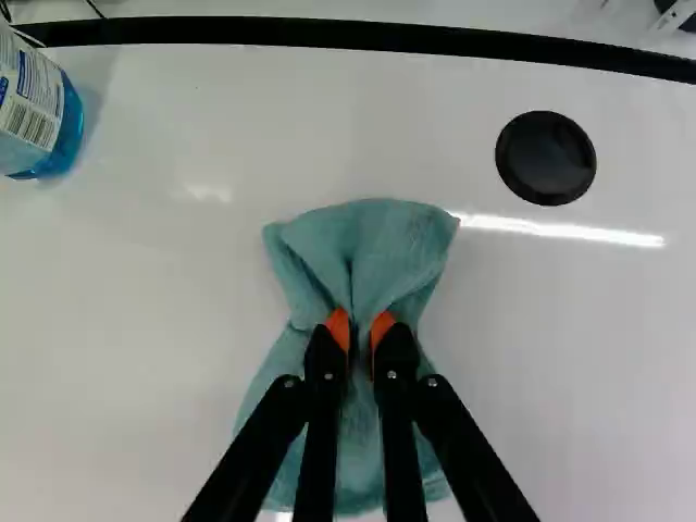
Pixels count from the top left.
**Depth reading at the spot at pixel 491,401? Roughly is fine.**
~8 inches

**For this image, is the camera closer to the spot at pixel 342,257 or not, when compared with the spot at pixel 566,277? Write 1 for yes and 0 for no.**
1

**Range to the spot at pixel 367,129? Roughly is fine.**
~9 inches

